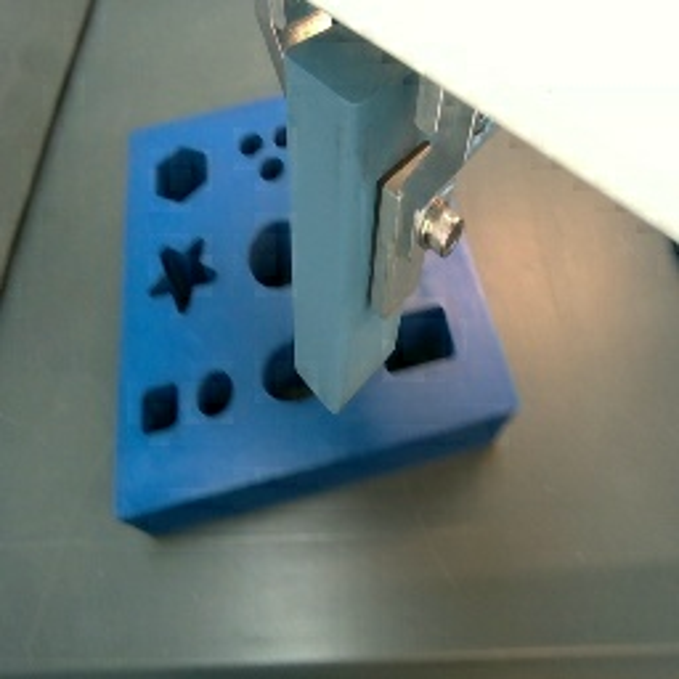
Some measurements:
Relative to the camera, the bright-blue board at pixel (226, 465) sits at a depth of 229 mm.
Relative to the camera, the bar at pixel (338, 240) sits at a depth of 125 mm.
Relative to the camera, the point at (558, 640) sits at a depth of 234 mm.
